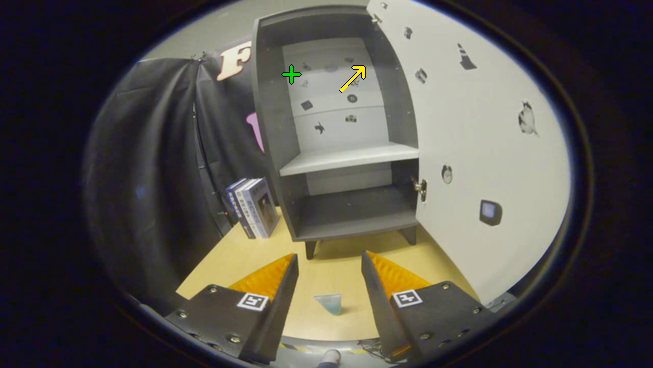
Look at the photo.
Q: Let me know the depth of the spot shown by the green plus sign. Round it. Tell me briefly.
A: 16 cm, roughly.
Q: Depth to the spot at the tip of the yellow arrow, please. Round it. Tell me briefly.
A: Roughly 15 cm.
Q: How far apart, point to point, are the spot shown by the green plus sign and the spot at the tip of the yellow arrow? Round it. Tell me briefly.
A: Roughly 9 cm.
